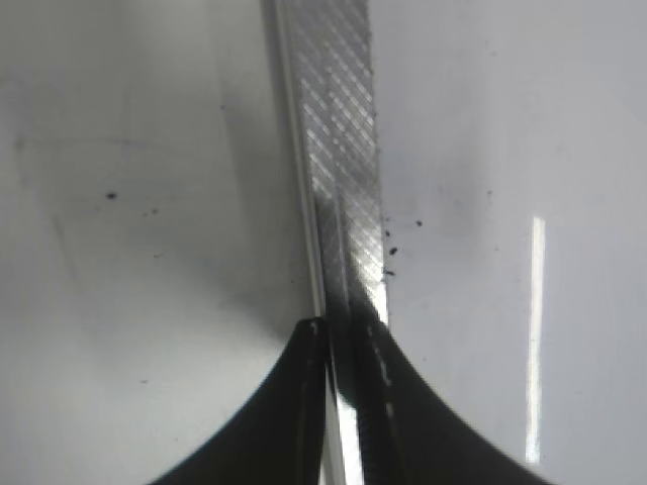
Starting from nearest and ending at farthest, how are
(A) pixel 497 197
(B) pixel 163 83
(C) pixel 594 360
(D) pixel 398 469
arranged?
(D) pixel 398 469 → (B) pixel 163 83 → (A) pixel 497 197 → (C) pixel 594 360

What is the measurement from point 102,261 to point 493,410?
0.107 metres

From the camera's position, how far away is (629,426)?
6.02 inches

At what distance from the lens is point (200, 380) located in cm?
11.3

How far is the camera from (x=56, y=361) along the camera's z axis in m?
0.104

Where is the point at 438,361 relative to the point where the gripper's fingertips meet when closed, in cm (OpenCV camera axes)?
(2.6, -0.1, 0.7)

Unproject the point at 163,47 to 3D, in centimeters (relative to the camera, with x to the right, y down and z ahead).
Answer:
(-2.9, -3.2, 9.1)

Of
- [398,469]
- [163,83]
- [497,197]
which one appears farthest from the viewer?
[497,197]

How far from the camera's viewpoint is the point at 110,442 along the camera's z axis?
11.2 centimetres

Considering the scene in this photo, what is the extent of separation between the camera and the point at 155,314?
10.6 cm

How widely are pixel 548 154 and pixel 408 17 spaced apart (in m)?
0.047

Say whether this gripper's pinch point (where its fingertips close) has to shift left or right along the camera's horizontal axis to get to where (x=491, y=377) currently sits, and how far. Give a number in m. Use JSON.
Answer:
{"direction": "right", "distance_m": 0.042}

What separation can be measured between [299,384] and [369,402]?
0.49 inches

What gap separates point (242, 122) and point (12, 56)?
40 millimetres

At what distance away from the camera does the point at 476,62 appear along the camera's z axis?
0.105 metres

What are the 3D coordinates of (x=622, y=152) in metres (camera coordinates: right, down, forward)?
(0.072, -0.018, 0.122)

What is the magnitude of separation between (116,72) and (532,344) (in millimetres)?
118

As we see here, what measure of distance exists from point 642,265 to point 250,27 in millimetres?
117

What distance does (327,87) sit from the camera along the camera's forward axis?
0.096 meters

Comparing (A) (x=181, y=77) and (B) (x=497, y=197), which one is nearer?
(A) (x=181, y=77)

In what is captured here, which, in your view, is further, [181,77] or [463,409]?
[463,409]

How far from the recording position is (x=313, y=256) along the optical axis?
0.109 metres

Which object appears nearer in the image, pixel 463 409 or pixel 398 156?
pixel 398 156

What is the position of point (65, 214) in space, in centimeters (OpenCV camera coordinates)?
(-4.9, -0.2, 9.6)

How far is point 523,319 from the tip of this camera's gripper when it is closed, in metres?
0.051

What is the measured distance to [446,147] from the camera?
109 millimetres

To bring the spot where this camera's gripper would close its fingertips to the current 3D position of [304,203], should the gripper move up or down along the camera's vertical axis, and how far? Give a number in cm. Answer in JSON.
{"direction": "up", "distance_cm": 4.0}
